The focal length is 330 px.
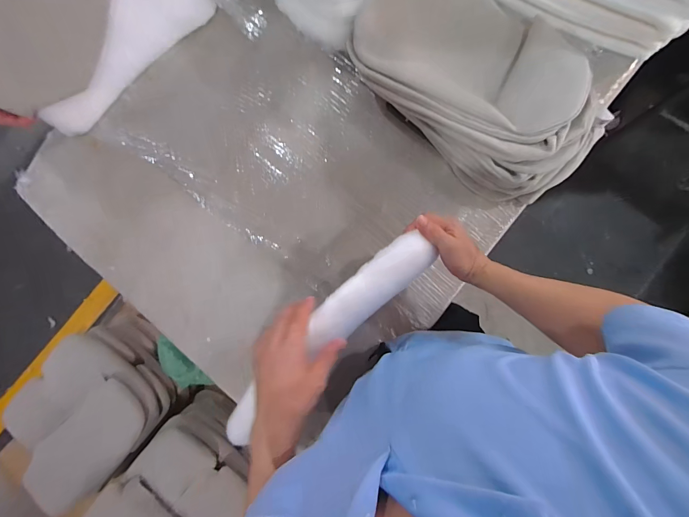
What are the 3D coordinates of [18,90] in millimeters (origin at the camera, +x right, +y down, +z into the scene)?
(-631, -325, 642)

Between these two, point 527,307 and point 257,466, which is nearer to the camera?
point 257,466

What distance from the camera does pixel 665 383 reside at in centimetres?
20.3

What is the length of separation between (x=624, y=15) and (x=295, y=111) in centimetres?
66.0

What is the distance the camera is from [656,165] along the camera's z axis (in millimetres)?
1323

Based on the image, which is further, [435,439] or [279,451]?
[279,451]

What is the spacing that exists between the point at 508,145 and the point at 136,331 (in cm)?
138.0

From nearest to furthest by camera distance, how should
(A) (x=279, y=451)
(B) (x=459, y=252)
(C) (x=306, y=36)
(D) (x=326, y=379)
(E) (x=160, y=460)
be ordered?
(A) (x=279, y=451), (D) (x=326, y=379), (B) (x=459, y=252), (C) (x=306, y=36), (E) (x=160, y=460)

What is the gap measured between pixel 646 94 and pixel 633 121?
0.335 ft

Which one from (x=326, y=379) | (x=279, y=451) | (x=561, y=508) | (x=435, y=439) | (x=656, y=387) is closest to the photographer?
(x=561, y=508)

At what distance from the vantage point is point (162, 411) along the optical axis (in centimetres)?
115.2

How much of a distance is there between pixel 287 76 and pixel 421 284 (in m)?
0.569

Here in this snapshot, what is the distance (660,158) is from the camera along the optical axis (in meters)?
1.326

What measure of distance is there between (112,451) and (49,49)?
1.166m

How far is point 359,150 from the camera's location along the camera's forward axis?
74.2 cm

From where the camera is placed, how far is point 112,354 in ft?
3.874

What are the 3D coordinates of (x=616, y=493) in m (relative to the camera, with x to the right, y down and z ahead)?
(0.136, 0.118, 0.166)

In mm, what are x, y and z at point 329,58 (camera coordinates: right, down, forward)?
(-33, -450, 747)

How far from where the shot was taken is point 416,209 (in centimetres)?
69.8

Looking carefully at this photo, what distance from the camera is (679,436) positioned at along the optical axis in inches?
6.80

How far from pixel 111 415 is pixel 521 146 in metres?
1.411

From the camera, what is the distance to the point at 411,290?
0.687 meters

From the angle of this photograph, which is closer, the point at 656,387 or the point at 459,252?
the point at 656,387
